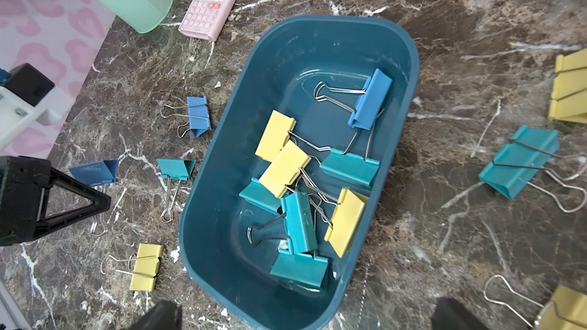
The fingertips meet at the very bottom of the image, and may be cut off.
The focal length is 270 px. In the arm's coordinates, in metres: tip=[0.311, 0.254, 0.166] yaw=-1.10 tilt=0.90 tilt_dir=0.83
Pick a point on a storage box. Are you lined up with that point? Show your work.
Storage box: pixel (221, 255)
Going straight down, the gripper lands at: (376, 292)
Offset right in the picture ≈ -0.147 m
Offset up in the picture ≈ 0.029 m
Picture right, in the arm's axes = (cos(yaw), sin(yaw)) = (cos(-1.10), sin(-1.10)) = (0.454, -0.891)
Picture up, in the arm's axes = (-sin(yaw), cos(yaw)) = (0.891, 0.454)
Move = offset right · picture right + offset up · picture up = -0.147 · (0.454, -0.891) + 0.029 · (0.891, 0.454) = (-0.041, 0.144) m
Goal = tip + move = (0.311, 0.254) + (-0.041, 0.144) = (0.270, 0.398) m
Distance to move = √((-0.041)² + 0.144²) = 0.150 m
Lined up (within 0.02 m)? 0.150 ≥ 0.02, so no
